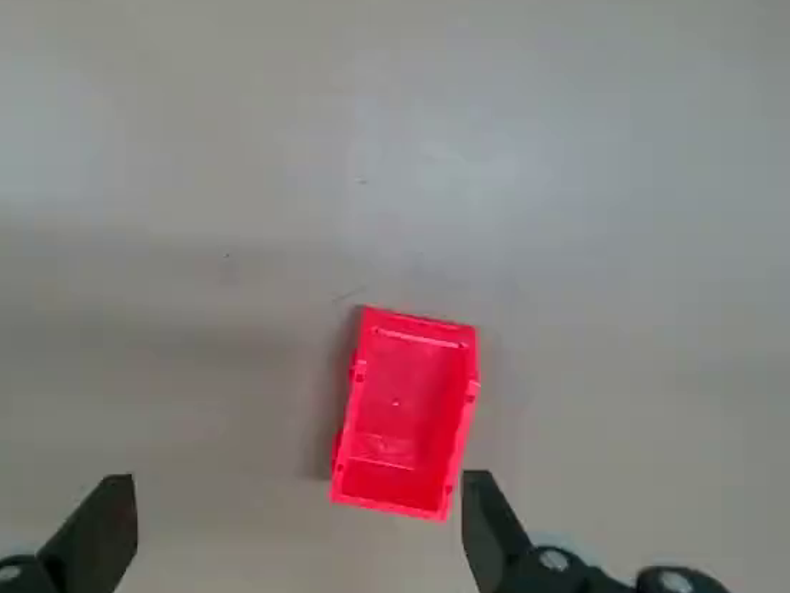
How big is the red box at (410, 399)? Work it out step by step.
Actual size ≈ 18.9 cm
Edges: (389, 512), (426, 318)
Apparent size = √((426 − 389)² + (512 − 318)²) = 197 px
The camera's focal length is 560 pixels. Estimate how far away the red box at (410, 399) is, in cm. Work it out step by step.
Distance from the camera = focal length × actual size ÷ apparent size = 560 × 18.9 ÷ 197 = 53.7 cm
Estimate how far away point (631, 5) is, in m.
0.513
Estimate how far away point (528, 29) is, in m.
0.518
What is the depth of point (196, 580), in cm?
61.0
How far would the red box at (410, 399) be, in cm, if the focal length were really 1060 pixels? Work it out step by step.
Distance from the camera = focal length × actual size ÷ apparent size = 1060 × 18.9 ÷ 197 = 101.7 cm
